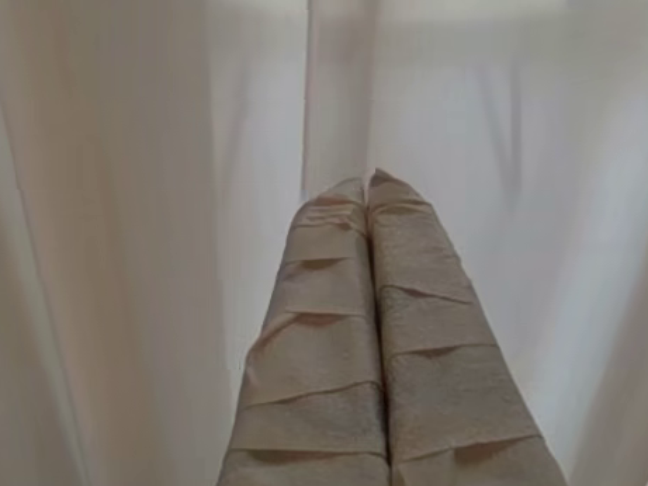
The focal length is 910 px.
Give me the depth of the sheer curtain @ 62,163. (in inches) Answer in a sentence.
From the lens, the sheer curtain @ 62,163 is about 21.2 inches away.
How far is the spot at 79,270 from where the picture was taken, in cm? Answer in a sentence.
In camera coordinates, the spot at 79,270 has a depth of 59.2 centimetres.
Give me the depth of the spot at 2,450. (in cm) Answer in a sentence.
Looking through the camera, the spot at 2,450 is about 70.7 centimetres away.
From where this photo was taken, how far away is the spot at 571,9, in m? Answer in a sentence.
The camera is separated from the spot at 571,9 by 0.517 metres.
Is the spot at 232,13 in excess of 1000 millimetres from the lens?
No.
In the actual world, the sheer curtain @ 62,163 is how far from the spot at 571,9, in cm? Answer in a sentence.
The direct distance between the sheer curtain @ 62,163 and the spot at 571,9 works out to 30.7 centimetres.
